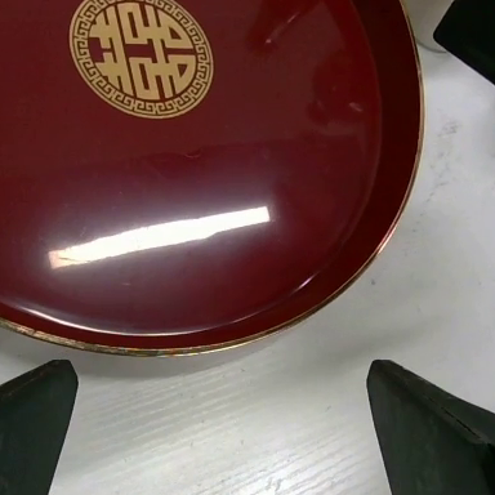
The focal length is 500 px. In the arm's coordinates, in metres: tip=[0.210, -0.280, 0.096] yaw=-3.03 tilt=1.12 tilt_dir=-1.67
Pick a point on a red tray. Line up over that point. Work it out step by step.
Red tray: pixel (137, 177)
Where the gripper would land: (151, 388)
Gap right in the picture ≈ -0.011 m
Gap up in the picture ≈ 0.097 m
Picture right, in the arm's axes = (cos(yaw), sin(yaw)) = (cos(-3.03), sin(-3.03)) = (-0.994, -0.111)
Picture up, in the arm's axes = (-sin(yaw), cos(yaw)) = (0.111, -0.994)
Move = gap right × picture right + gap up × picture up = -0.011 × (-0.994, -0.111) + 0.097 × (0.111, -0.994) = (0.022, -0.095) m
Target = tip + move = (0.210, -0.280) + (0.022, -0.095) = (0.232, -0.375) m
Length of the move = √(0.022² + (-0.095)²) = 0.098 m
Already lined up (within 0.02 m)? 0.098 ≥ 0.02, so no
